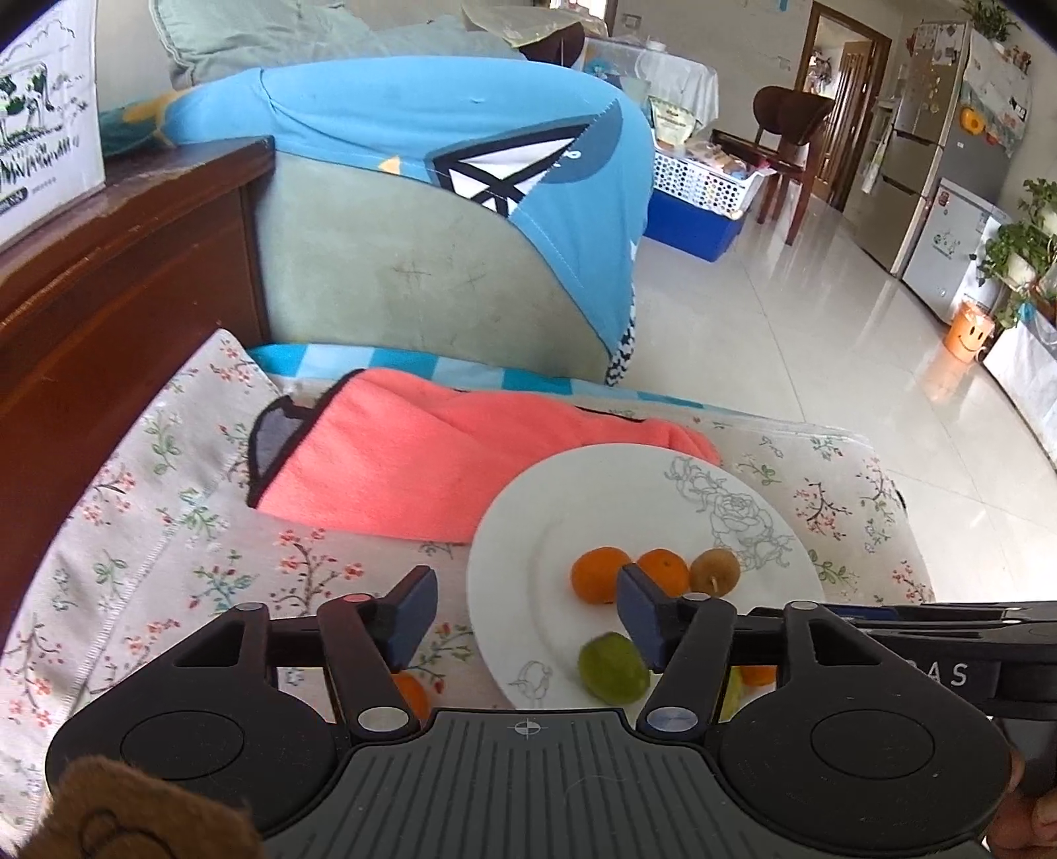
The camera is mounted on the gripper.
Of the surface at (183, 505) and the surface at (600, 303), the surface at (600, 303) is higher.
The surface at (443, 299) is 0.048 meters above the table.
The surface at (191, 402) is 0.031 meters above the table.
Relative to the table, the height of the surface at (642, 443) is 0.016 meters.
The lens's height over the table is 0.223 meters.
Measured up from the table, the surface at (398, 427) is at 0.033 meters.
